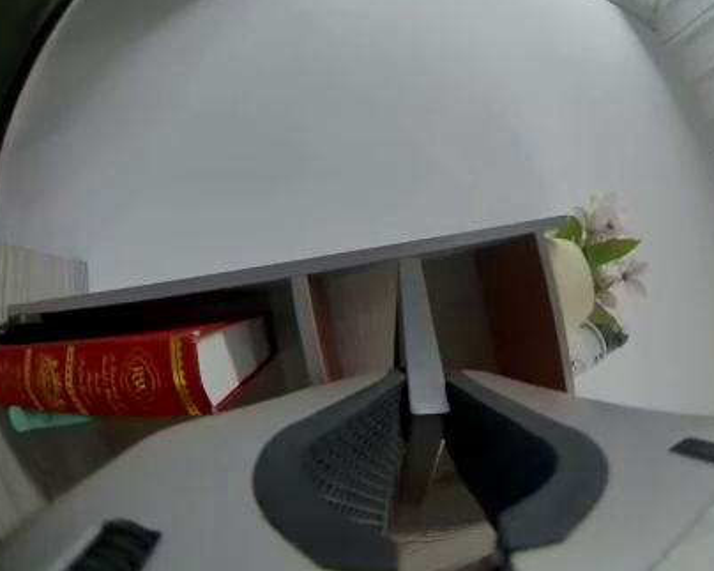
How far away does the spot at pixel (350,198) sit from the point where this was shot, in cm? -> Approx. 32.7 centimeters
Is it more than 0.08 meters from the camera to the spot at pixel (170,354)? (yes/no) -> Yes
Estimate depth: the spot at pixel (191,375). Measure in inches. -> Approx. 5.7 inches
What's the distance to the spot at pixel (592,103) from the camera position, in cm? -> Approx. 34.4 centimeters
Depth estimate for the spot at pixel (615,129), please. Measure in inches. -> Approx. 13.5 inches
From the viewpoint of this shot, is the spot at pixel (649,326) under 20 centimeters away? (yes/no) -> No
